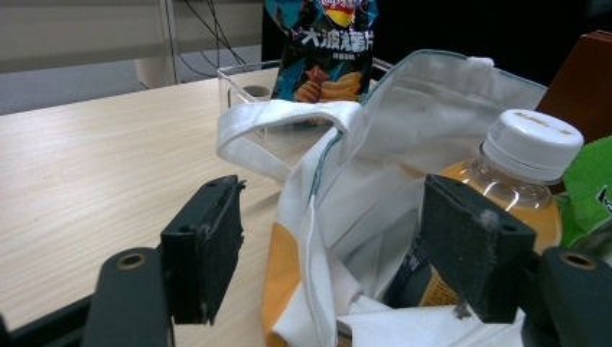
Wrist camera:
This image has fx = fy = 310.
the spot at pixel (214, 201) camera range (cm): 7.8
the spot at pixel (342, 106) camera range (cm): 16.7
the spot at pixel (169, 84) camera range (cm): 171.9
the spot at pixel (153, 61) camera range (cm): 176.7
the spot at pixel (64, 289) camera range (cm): 22.0
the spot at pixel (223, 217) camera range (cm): 7.7
